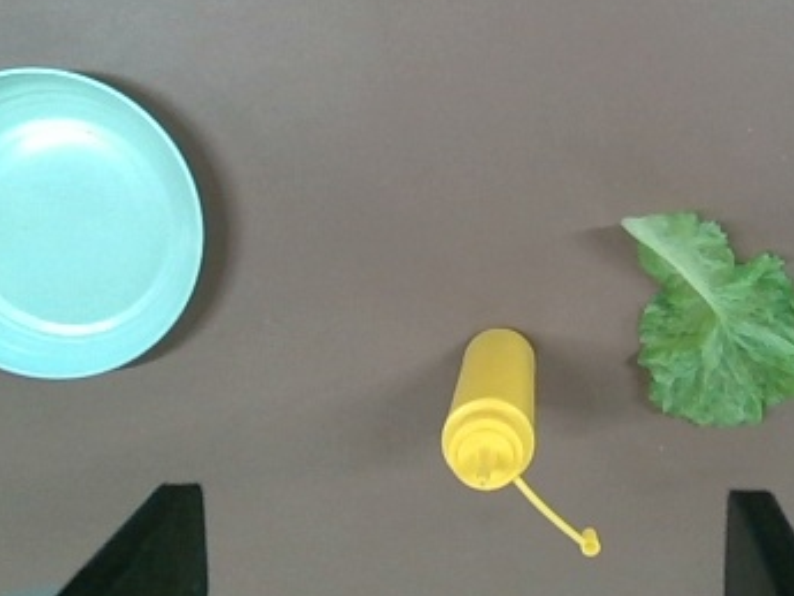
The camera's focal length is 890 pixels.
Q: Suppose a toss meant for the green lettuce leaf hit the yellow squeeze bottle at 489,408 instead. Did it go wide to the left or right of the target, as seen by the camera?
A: left
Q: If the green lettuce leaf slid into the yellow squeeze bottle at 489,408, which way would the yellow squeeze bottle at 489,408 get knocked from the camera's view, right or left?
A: left
